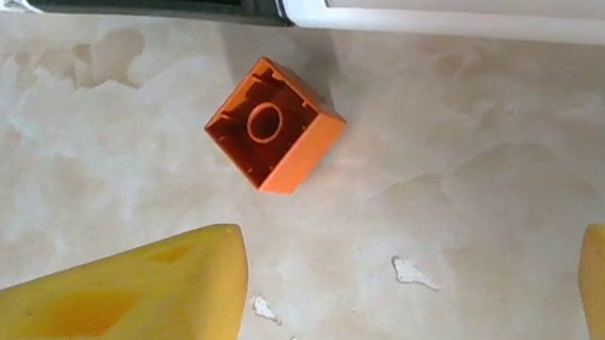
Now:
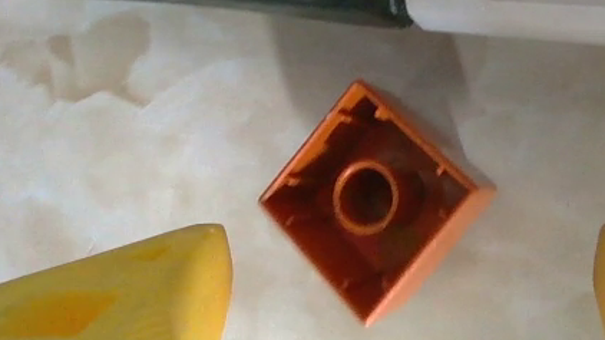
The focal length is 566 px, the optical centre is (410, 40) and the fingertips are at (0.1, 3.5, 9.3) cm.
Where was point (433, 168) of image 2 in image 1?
[301, 103]
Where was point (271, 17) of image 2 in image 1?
[219, 26]
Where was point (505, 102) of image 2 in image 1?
[359, 73]
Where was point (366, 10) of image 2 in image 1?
[266, 16]
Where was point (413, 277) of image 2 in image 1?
[287, 163]
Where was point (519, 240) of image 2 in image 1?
[362, 155]
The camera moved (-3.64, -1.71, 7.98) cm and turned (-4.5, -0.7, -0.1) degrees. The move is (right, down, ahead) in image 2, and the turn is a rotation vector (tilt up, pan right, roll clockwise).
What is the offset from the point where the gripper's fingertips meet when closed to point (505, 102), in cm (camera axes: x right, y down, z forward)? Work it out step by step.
In image 1: (359, 73)
Lens distortion: small
Corrected for the turn = (359, 73) rotated by (4.5, 0.7, 0.1) degrees = (366, 28)
Parallax in x = 366 - 505 = -139 px
Pixels from centre = 366 - 410 = -44 px
Depth = (focal length · move right - pixels from centre · move ahead) / parallax = (566 · (-3.64) - (-44) · 7.98) / (-139) = (-2060.24 - (-351.12)) / (-139) = -1709.12 / (-139) = 12.3 cm
Right of the camera = (x - centre x) · depth / focal length = (505 - 410) · 12.3 / 566 = 2.1 cm
Down from the camera = (y - centre y) · depth / focal length = (102 - 40) · 12.3 / 566 = 1.3 cm
Offset = (right, down, depth) - fingertips = (2.1, 1.3, 12.3) - (0.1, 3.5, 9.3) = (2.0, -2.2, 3.0) cm
Would closing now pinch that exact spot? no
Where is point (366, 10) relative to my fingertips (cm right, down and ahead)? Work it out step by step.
In image 1: (266, 16)
Lens distortion: small
Corrected for the turn = (266, 16) rotated by (4.5, 0.7, 0.1) degrees = (273, -29)
Parallax in x = 273 - 366 = -93 px
Pixels from centre = 273 - 410 = -137 px
Depth = (focal length · move right - pixels from centre · move ahead) / parallax = (566 · (-3.64) - (-137) · 7.98) / (-93) = (-2060.24 - (-1093.26)) / (-93) = -966.98 / (-93) = 10.4 cm
Right of the camera = (x - centre x) · depth / focal length = (366 - 410) · 10.4 / 566 = -0.8 cm
Down from the camera = (y - centre y) · depth / focal length = (10 - 40) · 10.4 / 566 = -0.6 cm
Offset = (right, down, depth) - fingertips = (-0.8, -0.6, 10.4) - (0.1, 3.5, 9.3) = (-0.9, -4.1, 1.1) cm
Would closing now pinch that exact spot? no
